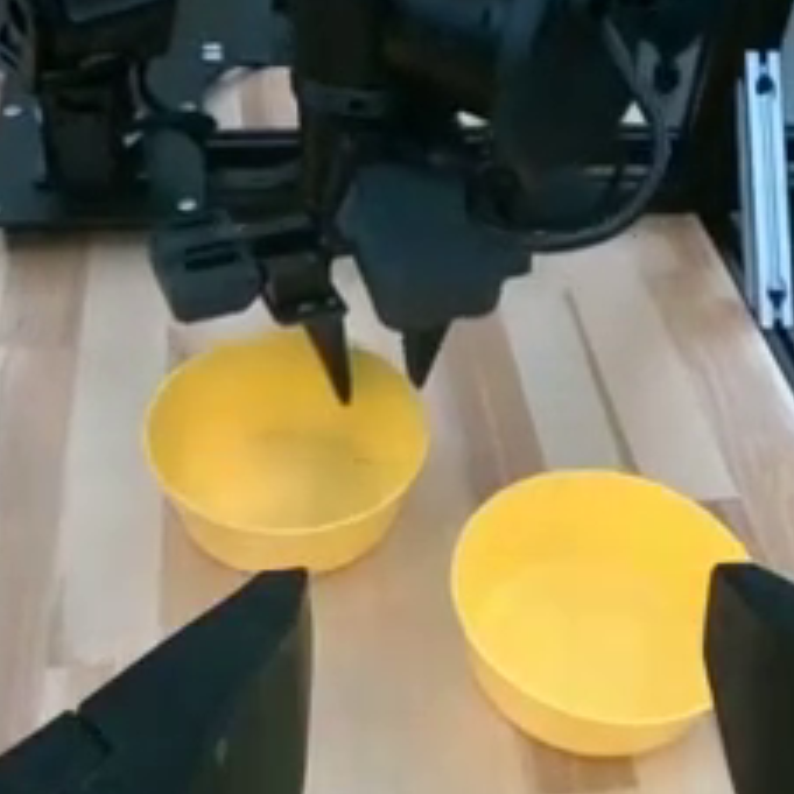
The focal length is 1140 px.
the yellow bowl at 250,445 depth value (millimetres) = 524
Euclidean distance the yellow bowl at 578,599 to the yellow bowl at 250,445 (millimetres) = 165
